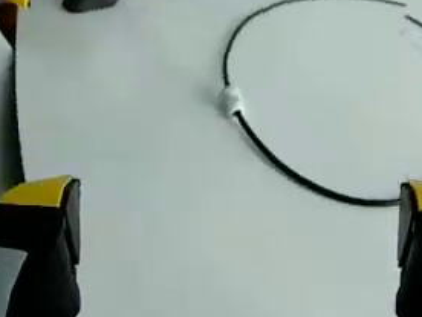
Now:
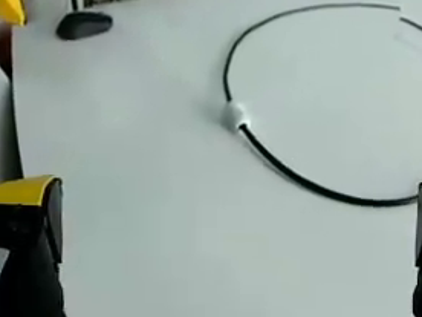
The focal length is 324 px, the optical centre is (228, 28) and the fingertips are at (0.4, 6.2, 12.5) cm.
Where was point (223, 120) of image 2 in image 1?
[219, 106]
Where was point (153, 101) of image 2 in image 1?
[155, 81]
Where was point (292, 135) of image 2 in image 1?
[286, 125]
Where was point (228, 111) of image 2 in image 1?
[225, 96]
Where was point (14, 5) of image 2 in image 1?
out of view
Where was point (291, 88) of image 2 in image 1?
[290, 76]
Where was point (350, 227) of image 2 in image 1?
[337, 225]
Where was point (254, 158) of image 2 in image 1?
[247, 147]
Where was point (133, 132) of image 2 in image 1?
[134, 110]
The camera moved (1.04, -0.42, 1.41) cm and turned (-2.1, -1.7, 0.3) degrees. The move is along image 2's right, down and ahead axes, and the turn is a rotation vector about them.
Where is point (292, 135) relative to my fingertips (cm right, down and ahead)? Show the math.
Match in image 1: (286, 125)
Lens distortion: too large to triangulate
Estimated depth ≈ 29.7 cm
Right of the camera ≈ 6.2 cm
Down from the camera ≈ 10.3 cm
From the fingertips = (right, down, depth) − fingertips = (6.2, 10.3, 29.7) − (0.4, 6.2, 12.5) = (5.8, 4.1, 17.2) cm
Between the fingers? no
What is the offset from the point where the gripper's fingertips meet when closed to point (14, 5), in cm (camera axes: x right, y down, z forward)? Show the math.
Match in image 1: out of view, so can't triangulate
Estimated depth ≈ 23.7 cm
Right of the camera ≈ -18.7 cm
Down from the camera ≈ -2.0 cm
From the fingertips = (right, down, depth) − fingertips = (-18.7, -2.0, 23.7) − (0.4, 6.2, 12.5) = (-19.1, -8.2, 11.2) cm
Between the fingers? no
